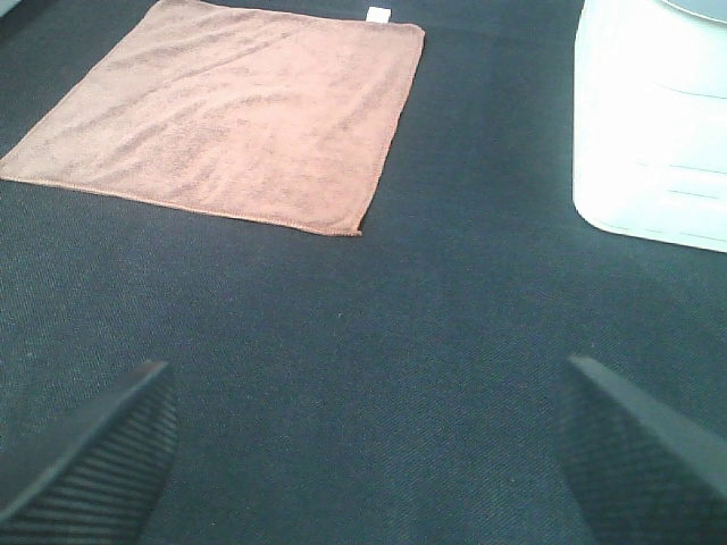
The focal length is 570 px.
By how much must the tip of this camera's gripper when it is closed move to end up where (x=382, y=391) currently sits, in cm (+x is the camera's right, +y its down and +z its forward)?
(1.2, 5.8, 24.8)

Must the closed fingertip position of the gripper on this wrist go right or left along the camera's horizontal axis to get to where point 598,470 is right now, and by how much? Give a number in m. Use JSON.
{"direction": "right", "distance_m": 0.042}

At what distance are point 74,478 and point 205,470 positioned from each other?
0.280 m

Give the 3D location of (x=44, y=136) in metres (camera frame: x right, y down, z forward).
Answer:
(-0.287, -0.105, 0.517)

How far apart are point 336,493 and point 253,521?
48 millimetres

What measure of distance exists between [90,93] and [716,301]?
57.1cm

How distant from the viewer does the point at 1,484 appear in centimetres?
7.5

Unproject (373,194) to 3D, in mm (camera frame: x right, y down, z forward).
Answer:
(8, -49, 477)

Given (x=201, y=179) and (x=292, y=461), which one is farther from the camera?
(x=201, y=179)

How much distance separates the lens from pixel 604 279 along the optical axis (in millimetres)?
425

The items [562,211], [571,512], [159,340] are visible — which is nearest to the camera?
[571,512]

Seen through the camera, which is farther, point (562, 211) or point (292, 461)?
point (562, 211)

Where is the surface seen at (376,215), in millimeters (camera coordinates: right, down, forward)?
(10, -31, 463)

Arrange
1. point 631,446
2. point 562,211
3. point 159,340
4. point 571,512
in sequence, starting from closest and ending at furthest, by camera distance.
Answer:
1. point 631,446
2. point 571,512
3. point 159,340
4. point 562,211

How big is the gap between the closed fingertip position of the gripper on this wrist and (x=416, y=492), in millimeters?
237

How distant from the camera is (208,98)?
1.816ft

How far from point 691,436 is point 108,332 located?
381 mm

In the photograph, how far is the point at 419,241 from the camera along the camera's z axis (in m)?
0.446

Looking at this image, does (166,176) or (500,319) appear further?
(166,176)

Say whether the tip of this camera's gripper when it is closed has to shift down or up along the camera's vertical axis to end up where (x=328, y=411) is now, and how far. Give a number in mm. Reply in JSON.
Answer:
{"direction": "down", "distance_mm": 69}

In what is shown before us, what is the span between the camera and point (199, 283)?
1.374 feet

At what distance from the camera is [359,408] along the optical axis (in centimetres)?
36.1

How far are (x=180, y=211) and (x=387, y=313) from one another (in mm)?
193

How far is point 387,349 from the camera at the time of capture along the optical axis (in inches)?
15.22

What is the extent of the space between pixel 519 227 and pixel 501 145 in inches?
3.83

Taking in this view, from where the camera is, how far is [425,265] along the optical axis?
0.431 meters

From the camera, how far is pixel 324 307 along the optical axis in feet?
1.335
